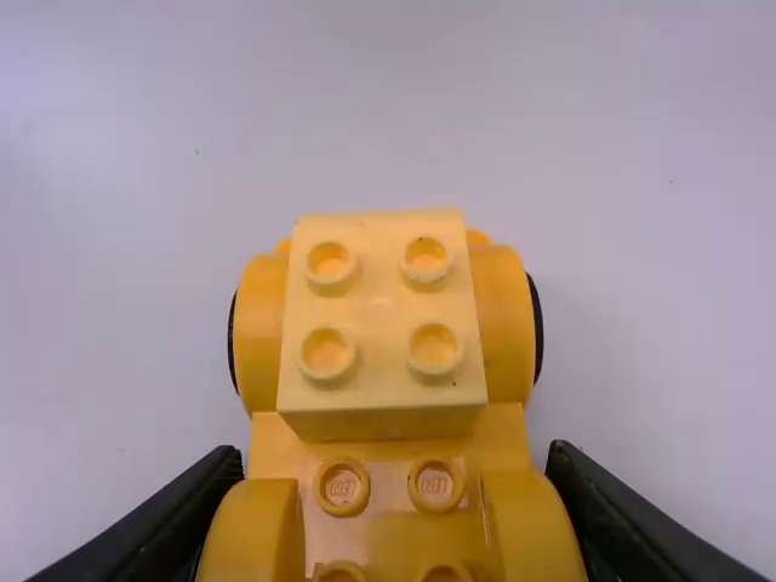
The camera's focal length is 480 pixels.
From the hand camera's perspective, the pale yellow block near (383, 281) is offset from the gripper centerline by 4.1 cm up.
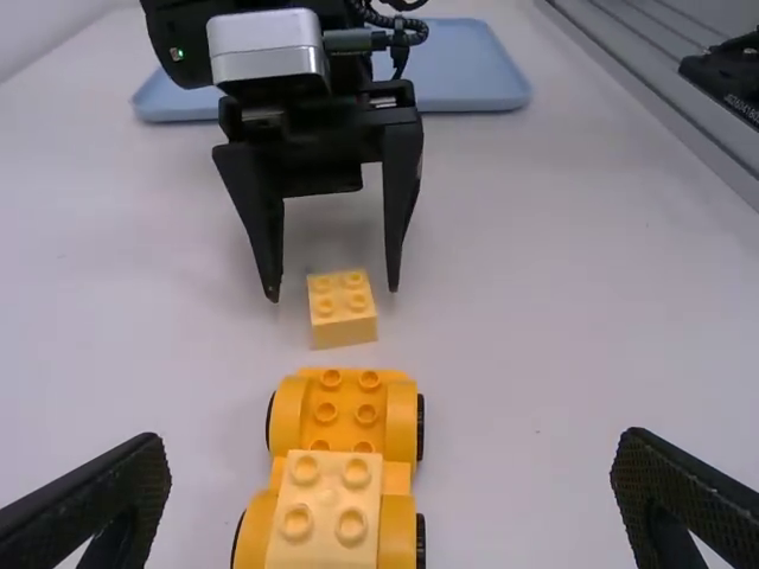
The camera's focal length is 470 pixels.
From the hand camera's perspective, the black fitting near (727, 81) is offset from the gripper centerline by 6.1 cm up.
